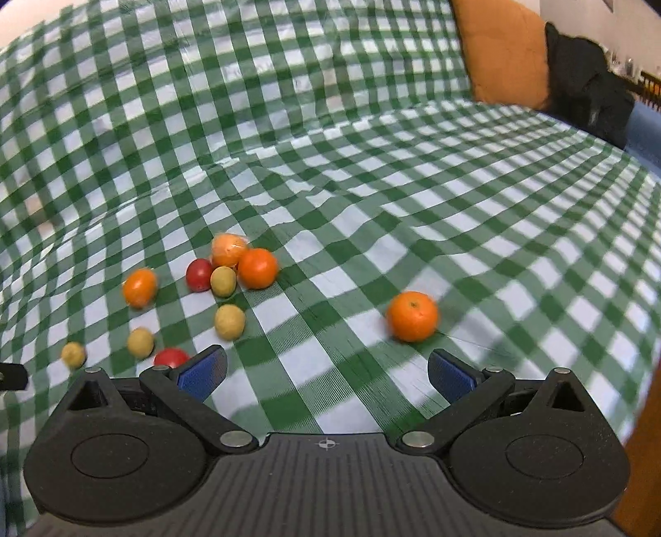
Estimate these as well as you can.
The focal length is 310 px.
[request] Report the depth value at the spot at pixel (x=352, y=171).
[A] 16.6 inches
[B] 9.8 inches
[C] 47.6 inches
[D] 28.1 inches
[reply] [A]
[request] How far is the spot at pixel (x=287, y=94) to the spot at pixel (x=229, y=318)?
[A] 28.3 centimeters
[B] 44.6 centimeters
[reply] [B]
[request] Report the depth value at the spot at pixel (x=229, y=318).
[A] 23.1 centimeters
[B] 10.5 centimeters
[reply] [A]
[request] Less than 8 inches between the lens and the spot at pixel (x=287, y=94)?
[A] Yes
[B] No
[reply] [B]
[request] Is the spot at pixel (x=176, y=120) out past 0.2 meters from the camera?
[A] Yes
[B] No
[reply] [A]
